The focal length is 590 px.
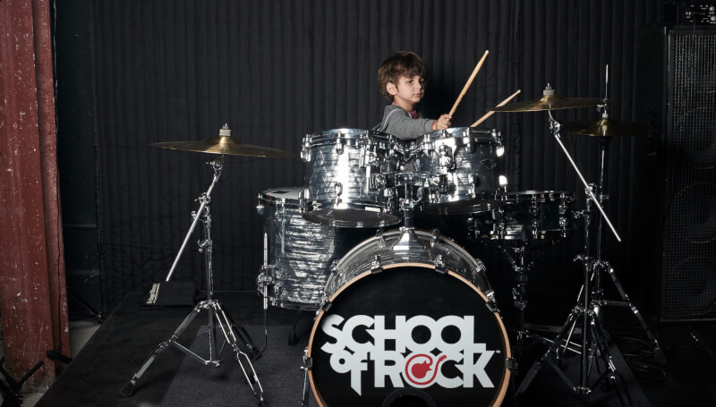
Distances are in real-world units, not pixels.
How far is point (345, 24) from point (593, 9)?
5.43 feet

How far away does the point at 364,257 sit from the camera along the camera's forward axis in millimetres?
2412

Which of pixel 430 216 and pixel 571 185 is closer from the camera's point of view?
pixel 430 216

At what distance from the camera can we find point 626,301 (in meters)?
2.87

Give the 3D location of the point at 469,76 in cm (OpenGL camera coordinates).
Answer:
(75, 85, -397)

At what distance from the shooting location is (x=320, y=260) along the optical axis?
3.02 m

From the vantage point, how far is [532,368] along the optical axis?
2598 millimetres

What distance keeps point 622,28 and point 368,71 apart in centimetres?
172

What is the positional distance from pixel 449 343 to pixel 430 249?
373 millimetres

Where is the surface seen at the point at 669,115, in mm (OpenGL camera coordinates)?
(1754, 493, -3324)

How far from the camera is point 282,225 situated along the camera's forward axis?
120 inches

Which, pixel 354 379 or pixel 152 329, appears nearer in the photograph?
pixel 354 379

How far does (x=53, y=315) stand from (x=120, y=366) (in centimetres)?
47

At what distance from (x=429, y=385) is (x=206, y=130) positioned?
8.13 feet

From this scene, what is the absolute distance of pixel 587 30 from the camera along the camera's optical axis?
13.0 ft

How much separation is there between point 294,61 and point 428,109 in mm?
960

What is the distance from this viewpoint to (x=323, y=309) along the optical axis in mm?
2236

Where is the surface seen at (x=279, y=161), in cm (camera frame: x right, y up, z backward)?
(-54, 29, -405)

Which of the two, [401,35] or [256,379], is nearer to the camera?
[256,379]

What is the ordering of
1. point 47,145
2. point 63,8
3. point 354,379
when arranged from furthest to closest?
point 63,8 > point 47,145 > point 354,379

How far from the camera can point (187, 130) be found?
13.1 ft

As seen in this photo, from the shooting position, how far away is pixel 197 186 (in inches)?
159

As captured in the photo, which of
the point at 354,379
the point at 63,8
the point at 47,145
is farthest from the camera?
the point at 63,8
